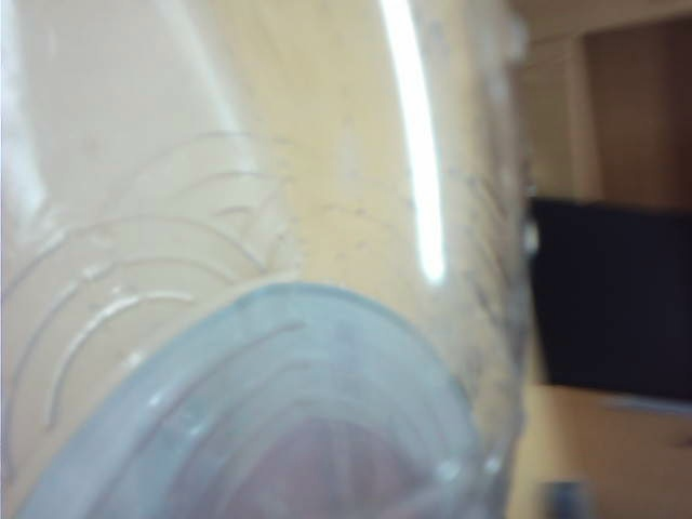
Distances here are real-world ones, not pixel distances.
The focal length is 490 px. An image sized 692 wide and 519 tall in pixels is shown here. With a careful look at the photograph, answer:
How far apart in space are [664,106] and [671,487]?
3.765ft

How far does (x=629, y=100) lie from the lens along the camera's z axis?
132.9 centimetres

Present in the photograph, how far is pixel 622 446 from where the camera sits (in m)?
1.559

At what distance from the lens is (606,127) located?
4.519 ft

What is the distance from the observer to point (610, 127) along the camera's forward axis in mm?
1373

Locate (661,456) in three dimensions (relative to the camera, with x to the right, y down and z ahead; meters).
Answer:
(0.946, 0.609, 1.508)

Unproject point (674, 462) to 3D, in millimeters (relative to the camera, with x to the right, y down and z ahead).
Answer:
(979, 621, 1493)

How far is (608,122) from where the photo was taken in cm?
137.0

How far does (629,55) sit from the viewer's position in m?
1.292

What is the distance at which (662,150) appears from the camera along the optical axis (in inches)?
52.51

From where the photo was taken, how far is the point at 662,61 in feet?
4.143

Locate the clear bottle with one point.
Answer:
[271, 271]
